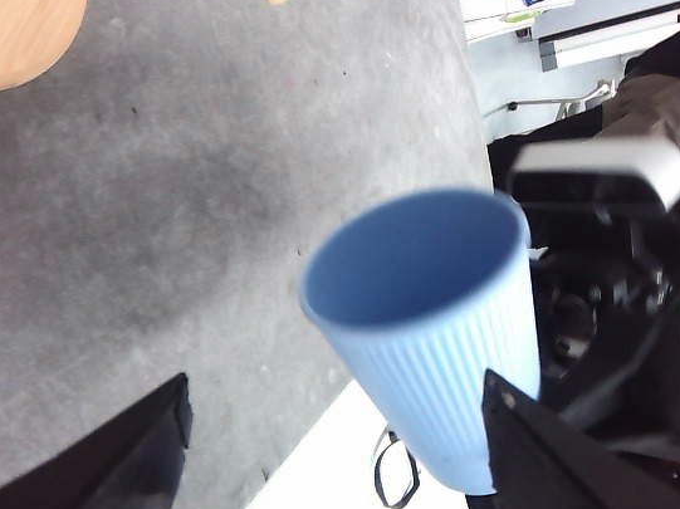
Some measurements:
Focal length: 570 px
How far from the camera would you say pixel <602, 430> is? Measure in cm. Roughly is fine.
About 22 centimeters
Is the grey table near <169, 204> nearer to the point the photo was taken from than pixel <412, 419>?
No
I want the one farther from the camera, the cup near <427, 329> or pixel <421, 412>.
Pixel <421, 412>
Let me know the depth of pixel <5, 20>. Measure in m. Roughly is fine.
About 0.25 meters
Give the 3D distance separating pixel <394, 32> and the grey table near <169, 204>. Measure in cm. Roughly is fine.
About 39 centimeters
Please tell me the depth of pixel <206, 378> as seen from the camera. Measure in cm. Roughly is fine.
About 35 centimeters
